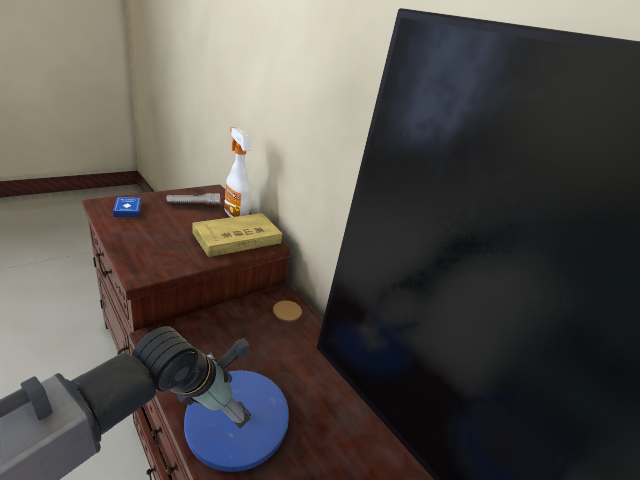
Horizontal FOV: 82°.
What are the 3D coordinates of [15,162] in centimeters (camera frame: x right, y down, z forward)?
(-161.0, -41.0, 195.6)

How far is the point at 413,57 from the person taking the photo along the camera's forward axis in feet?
1.607

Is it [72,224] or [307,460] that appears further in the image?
[72,224]

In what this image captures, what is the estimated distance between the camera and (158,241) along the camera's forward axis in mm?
1000

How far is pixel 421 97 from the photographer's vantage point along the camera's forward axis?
0.492m

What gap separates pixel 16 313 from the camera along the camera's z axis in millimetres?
1355

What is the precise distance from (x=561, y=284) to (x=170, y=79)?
5.611ft

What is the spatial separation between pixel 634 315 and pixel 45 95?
7.999ft

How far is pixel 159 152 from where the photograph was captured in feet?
6.406

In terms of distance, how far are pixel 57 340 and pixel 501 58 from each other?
1522 millimetres

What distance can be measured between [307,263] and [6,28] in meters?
1.839

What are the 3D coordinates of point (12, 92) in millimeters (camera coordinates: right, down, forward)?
(-1505, -722, 1810)

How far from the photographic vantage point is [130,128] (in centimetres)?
221.6

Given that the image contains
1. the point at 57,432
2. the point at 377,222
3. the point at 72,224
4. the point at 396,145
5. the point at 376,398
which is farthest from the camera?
the point at 72,224

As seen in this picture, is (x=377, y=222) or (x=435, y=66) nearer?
(x=435, y=66)

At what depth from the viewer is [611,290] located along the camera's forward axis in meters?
0.370

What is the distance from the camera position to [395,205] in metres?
0.563

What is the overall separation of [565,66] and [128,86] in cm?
229.7

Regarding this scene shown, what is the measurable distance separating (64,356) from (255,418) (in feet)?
2.937

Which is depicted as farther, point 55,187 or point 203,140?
point 55,187

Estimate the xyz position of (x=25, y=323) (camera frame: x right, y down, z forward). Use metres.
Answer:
(-1.054, 0.299, 1.324)

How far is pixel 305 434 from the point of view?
0.735m

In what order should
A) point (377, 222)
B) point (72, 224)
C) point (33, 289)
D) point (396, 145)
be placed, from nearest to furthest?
point (396, 145)
point (377, 222)
point (33, 289)
point (72, 224)
